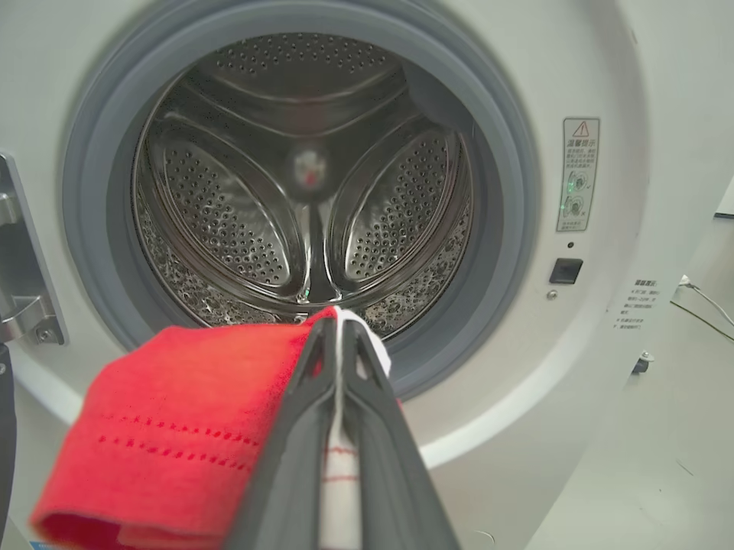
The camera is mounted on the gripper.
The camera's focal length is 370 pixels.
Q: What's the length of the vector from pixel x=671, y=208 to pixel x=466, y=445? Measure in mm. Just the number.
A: 256
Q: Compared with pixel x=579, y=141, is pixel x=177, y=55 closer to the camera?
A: Yes.
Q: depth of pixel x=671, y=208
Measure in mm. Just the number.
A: 266
